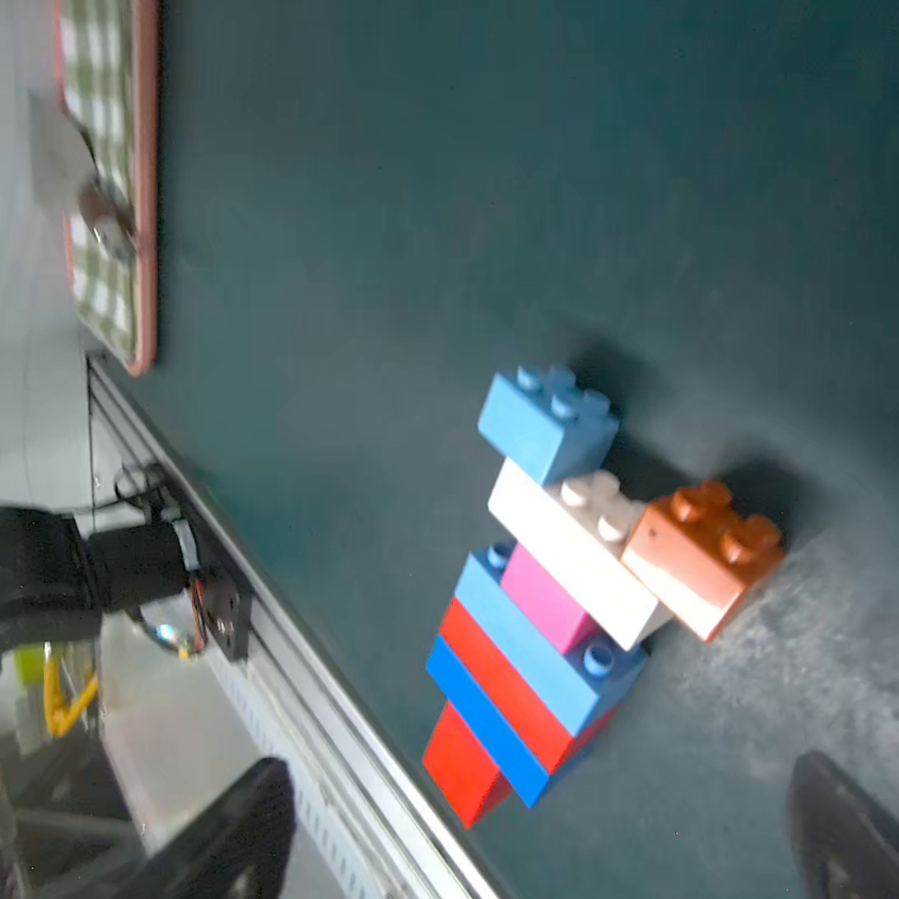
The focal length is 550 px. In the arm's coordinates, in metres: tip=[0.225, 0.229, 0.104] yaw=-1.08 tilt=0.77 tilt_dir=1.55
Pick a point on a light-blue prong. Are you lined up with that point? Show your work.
Light-blue prong: pixel (548, 426)
Where the gripper would land if lowered vertically: (736, 627)
Gap right in the picture ≈ -0.049 m
Gap up in the picture ≈ 0.058 m
Picture right, in the arm's axes = (cos(yaw), sin(yaw)) = (cos(-1.08), sin(-1.08)) = (0.471, -0.882)
Picture up, in the arm's axes = (-sin(yaw), cos(yaw)) = (0.882, 0.471)
Move = gap right · picture right + gap up · picture up = -0.049 · (0.471, -0.882) + 0.058 · (0.882, 0.471) = (0.028, 0.071) m
Goal = tip + move = (0.225, 0.229) + (0.028, 0.071) = (0.253, 0.300) m
Length of the move = √(0.028² + 0.071²) = 0.076 m
Lined up (within 0.02 m)? 0.076 ≥ 0.02, so no
